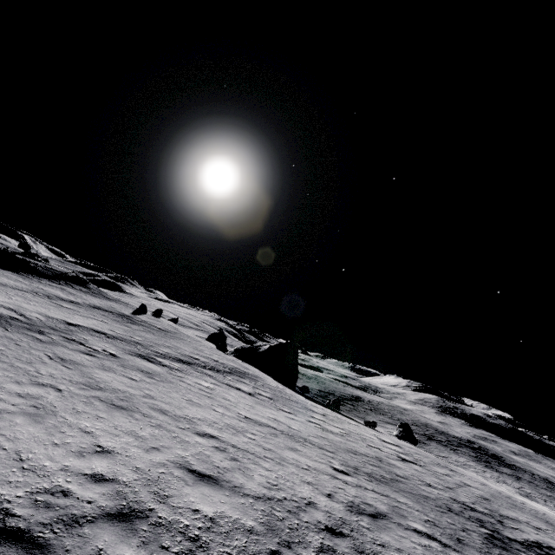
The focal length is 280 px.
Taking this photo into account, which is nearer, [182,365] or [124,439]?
[124,439]

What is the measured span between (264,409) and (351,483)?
22.9 feet

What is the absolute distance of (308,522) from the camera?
7.14m

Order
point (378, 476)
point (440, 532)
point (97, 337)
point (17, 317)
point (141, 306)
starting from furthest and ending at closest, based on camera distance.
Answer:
point (141, 306)
point (97, 337)
point (17, 317)
point (378, 476)
point (440, 532)

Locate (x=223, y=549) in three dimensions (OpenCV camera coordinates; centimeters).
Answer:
(-103, 515, 526)

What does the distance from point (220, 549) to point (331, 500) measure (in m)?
4.86

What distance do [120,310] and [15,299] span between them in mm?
17309

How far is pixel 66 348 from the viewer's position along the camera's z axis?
1380 cm

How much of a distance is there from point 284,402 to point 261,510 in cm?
1398

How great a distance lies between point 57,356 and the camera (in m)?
12.1

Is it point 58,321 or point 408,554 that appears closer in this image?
point 408,554

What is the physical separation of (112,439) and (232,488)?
3.49 m

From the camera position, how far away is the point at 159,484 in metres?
6.40

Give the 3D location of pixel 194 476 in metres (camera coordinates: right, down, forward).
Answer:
(-2.16, 5.18, 7.23)

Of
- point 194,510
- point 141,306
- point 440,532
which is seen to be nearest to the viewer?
point 194,510

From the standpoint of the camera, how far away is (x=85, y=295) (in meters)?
38.6

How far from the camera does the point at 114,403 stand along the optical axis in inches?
381

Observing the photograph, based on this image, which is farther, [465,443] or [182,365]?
[465,443]

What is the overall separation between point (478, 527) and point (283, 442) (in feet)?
27.1

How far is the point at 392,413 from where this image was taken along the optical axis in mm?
72750

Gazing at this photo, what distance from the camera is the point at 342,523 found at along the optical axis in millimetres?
7711

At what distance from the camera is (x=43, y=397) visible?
8.25 meters

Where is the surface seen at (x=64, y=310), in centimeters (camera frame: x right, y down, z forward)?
(-1857, 284, 2420)
